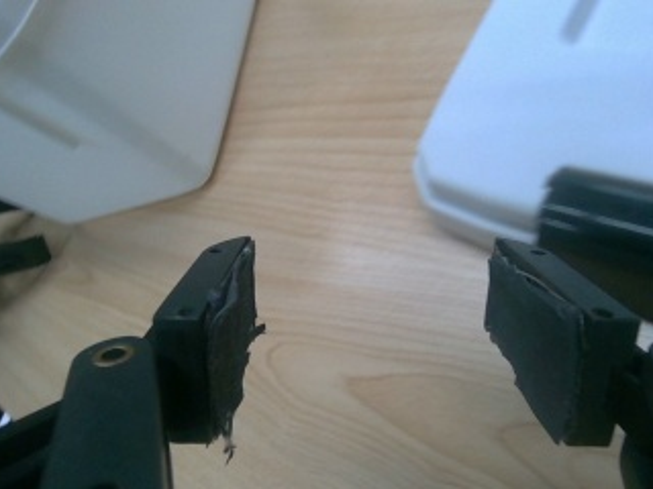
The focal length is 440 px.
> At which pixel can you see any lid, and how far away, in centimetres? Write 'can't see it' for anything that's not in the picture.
(619, 113), 13 centimetres
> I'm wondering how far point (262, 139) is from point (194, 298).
20 centimetres
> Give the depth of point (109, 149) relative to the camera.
23 centimetres
